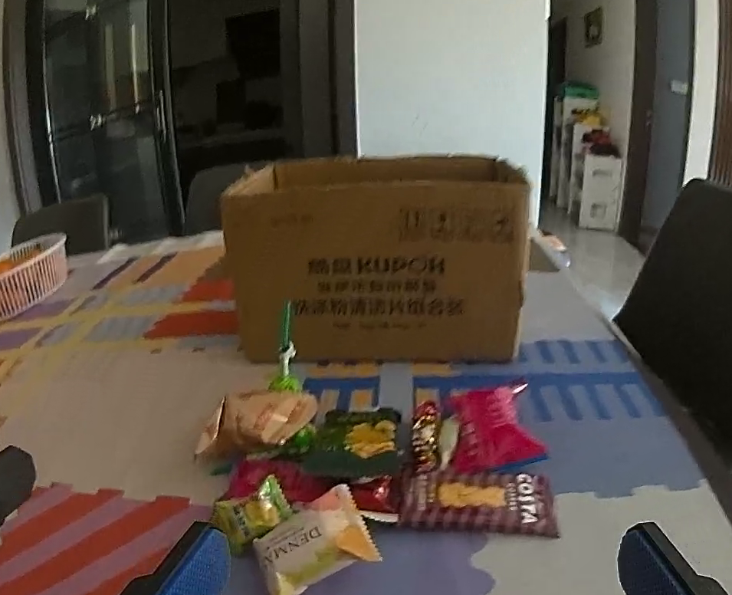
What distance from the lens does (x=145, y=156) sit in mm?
1710

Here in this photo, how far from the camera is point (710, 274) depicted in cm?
63.4

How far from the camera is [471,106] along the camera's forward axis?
140.5 centimetres

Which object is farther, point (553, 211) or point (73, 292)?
point (553, 211)

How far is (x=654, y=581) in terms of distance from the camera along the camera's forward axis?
0.230ft

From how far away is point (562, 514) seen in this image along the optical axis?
229 mm

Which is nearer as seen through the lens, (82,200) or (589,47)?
(82,200)

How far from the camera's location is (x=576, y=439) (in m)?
0.284

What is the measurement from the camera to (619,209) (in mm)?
3313

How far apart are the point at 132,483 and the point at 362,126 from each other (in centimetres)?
137.6

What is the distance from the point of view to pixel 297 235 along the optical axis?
349mm

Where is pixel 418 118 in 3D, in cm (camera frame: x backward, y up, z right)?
(-144.0, 58.0, 15.1)

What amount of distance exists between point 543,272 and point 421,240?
0.295m

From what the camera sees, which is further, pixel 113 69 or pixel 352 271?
pixel 113 69

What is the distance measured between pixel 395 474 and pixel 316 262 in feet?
0.579

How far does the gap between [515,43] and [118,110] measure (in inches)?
58.67

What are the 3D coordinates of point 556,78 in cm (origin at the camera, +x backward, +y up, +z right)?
(-428.4, 237.2, 185.9)
